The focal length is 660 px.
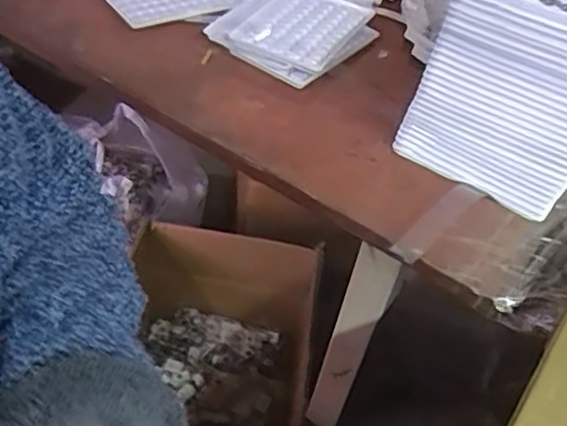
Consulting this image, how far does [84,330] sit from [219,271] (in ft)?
2.675

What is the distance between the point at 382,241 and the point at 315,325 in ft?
2.283

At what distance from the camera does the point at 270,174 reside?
1.656 ft

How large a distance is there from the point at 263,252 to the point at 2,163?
74.7 centimetres

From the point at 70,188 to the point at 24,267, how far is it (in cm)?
5.3

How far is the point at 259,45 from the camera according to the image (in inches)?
23.12

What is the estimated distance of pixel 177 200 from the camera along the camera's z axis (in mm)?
1154

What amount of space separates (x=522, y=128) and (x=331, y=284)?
67.5 centimetres

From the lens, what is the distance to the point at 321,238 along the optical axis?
1.068 meters

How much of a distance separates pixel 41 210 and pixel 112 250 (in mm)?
45

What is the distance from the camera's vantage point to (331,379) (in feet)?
2.396

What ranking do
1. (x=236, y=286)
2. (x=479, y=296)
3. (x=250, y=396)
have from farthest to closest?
(x=236, y=286), (x=250, y=396), (x=479, y=296)

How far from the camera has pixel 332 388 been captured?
0.741 metres

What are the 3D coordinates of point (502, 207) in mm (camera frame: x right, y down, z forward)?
(166, -4, 507)

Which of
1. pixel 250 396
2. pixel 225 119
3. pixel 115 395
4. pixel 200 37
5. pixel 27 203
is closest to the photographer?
pixel 115 395

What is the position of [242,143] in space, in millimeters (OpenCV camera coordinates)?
(-33, -55, 523)

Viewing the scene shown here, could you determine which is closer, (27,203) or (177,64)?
(27,203)

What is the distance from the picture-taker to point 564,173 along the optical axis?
1.545 feet

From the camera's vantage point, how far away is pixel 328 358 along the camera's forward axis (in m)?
0.696

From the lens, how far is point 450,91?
0.494 meters

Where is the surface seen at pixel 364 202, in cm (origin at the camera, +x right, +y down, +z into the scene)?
(6.0, -0.8, 49.3)

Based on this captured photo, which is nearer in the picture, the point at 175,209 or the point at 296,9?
the point at 296,9

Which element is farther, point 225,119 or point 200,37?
point 200,37
